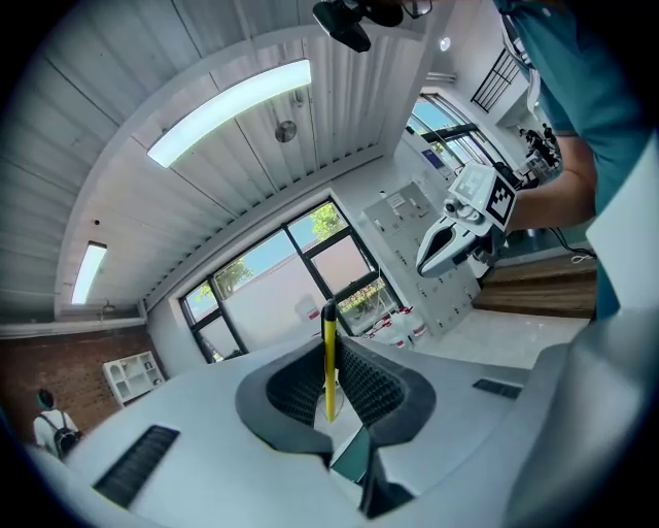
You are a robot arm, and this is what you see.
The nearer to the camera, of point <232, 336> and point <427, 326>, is point <427, 326>.
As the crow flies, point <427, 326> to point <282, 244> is 3.72 metres.
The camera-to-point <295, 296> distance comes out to 3.63 metres.
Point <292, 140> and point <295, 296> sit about 3.25 metres from each other.
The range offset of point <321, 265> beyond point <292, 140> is 1.48 metres.
